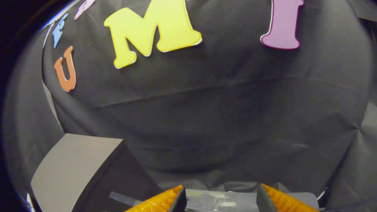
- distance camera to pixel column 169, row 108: 56 centimetres.
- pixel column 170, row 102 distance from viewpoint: 54 centimetres.
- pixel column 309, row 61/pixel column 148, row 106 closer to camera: Pixel column 309, row 61.
